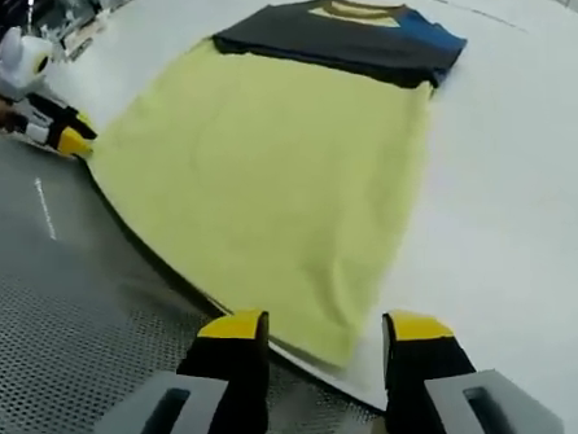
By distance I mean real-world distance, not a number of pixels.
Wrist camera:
[INFO] dist the spot at (357, 108) to the spot at (478, 99): 5.0 inches
[INFO] 3D distance between the spot at (521, 127) and the spot at (242, 308): 10.9 inches
[INFO] the spot at (219, 55) depth value: 12.5 inches
[INFO] the spot at (230, 147) range from camera: 9.0 inches
[INFO] the spot at (242, 308) distance from viewpoint: 6.4 inches
[INFO] distance from camera to the spot at (357, 108): 8.7 inches
